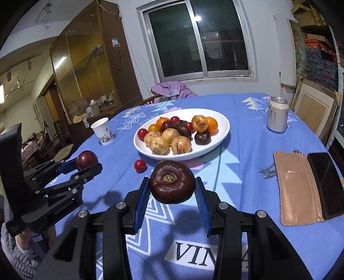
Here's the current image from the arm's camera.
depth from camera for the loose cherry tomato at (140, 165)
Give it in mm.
278
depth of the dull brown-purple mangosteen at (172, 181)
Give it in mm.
110
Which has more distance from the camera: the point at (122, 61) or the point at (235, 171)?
point at (122, 61)
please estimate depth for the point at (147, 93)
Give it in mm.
1542
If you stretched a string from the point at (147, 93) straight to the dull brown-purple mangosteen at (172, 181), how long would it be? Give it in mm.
1621
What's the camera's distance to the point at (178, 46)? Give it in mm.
1221
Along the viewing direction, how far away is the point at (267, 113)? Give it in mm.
372
